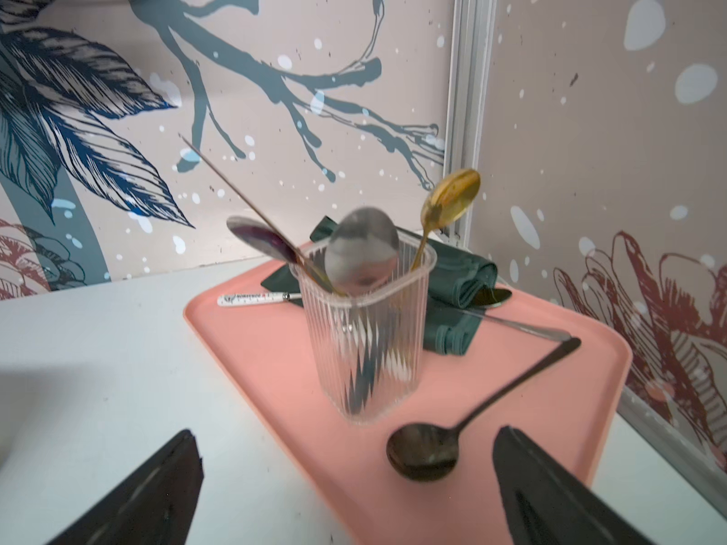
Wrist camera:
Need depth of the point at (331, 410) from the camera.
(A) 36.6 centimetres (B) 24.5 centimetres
(B)
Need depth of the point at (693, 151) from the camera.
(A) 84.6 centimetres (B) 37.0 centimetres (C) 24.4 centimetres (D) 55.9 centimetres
(C)
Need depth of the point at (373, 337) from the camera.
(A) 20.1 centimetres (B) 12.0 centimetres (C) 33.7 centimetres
(A)
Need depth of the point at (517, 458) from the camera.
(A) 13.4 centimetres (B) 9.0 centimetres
(B)
